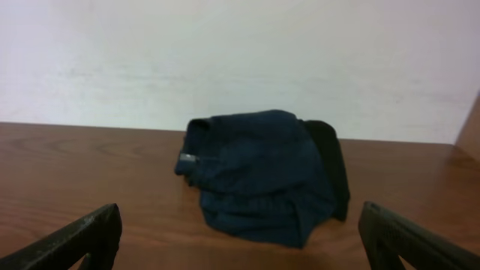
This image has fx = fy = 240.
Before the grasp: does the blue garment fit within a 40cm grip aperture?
Yes
